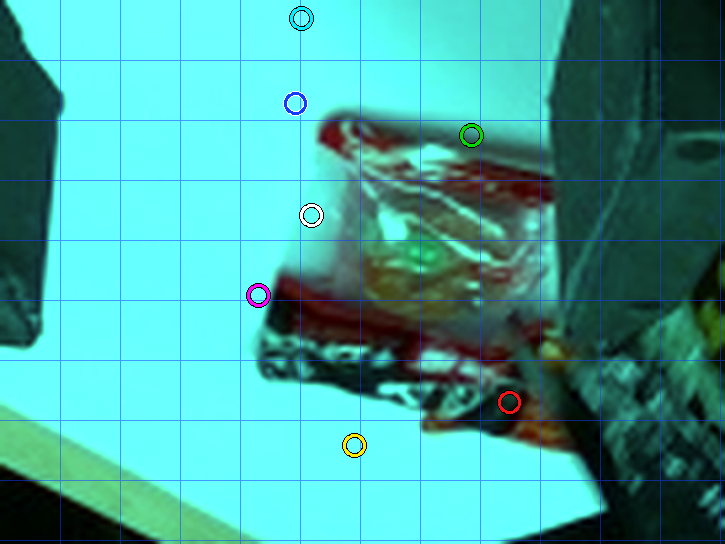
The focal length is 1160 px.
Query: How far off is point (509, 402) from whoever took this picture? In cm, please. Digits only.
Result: 49.1
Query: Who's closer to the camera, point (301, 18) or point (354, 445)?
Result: point (301, 18)
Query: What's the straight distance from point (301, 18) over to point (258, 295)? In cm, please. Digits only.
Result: 14.5
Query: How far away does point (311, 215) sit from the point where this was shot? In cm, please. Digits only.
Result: 42.9
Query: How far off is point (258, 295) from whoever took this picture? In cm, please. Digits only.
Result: 47.0
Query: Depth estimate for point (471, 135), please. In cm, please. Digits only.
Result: 39.7
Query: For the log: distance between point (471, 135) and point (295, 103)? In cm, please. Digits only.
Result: 6.1
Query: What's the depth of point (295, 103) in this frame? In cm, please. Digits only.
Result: 38.4
